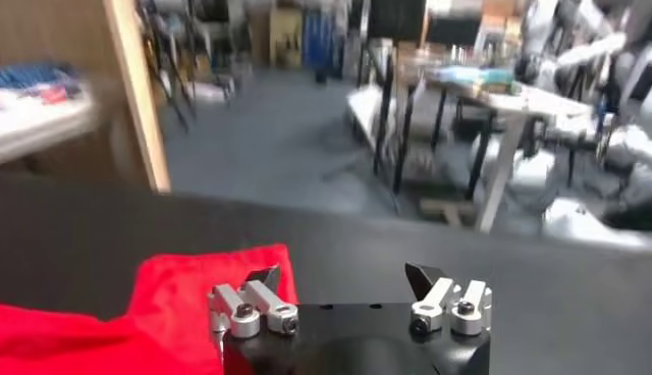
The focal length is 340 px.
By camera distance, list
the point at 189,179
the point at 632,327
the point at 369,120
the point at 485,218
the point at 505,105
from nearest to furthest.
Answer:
1. the point at 632,327
2. the point at 505,105
3. the point at 485,218
4. the point at 189,179
5. the point at 369,120

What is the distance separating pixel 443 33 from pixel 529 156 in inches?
88.52

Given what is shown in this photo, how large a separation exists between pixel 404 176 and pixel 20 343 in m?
2.375

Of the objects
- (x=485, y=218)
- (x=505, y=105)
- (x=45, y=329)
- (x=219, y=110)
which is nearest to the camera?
(x=45, y=329)

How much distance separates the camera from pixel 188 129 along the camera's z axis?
3130mm

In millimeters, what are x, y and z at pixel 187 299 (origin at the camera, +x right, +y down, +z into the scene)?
(-128, 96, 305)

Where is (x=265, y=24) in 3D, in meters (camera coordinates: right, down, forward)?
(-1.232, -3.298, 6.550)

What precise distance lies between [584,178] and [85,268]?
3219mm

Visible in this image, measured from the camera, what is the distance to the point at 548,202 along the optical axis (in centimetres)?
223.5

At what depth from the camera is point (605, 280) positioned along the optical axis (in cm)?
36.5

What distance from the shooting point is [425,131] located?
11.295 feet

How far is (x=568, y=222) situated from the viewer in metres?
1.547

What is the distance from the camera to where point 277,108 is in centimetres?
404.5

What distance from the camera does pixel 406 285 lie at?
0.339 metres

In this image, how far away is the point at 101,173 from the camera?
3.623ft

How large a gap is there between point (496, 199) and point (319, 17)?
6090 millimetres

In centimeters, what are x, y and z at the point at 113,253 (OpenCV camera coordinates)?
(-22.8, 6.3, 35.3)

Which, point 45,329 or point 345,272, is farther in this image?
point 345,272

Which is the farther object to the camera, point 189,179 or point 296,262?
point 189,179

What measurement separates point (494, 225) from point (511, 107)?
959 mm

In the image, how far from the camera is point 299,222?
0.425 metres

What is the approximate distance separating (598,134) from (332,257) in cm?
120.4

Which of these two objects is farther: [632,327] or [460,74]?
[460,74]
